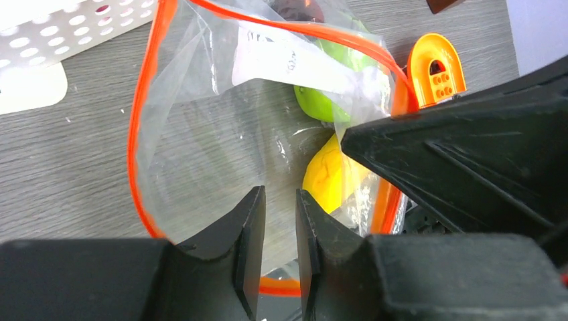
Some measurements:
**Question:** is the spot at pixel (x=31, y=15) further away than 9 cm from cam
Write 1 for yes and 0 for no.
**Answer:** 1

